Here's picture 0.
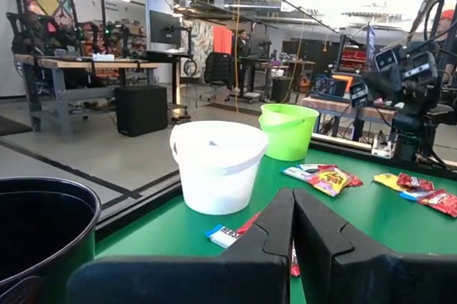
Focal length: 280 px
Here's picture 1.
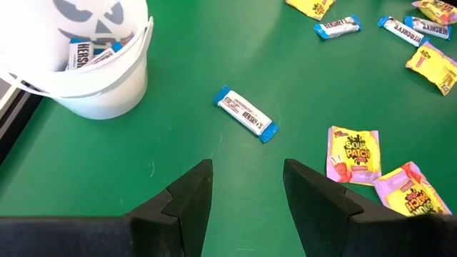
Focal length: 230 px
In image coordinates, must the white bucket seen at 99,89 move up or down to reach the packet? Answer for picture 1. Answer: down
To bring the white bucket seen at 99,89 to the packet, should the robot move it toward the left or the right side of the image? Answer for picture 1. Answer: right
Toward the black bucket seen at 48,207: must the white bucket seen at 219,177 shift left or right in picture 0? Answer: left
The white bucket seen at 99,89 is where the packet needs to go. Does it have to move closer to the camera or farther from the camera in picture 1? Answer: closer
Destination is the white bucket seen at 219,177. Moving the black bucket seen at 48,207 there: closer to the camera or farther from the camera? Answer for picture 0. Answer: farther
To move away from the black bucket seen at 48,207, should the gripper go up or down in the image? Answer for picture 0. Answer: up
